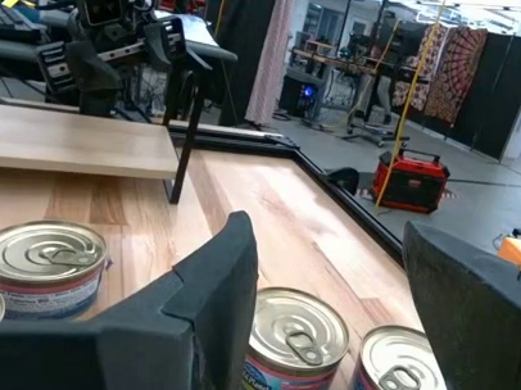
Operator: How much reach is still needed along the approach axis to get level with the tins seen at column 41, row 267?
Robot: 0.160 metres
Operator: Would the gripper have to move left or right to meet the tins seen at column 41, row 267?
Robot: left
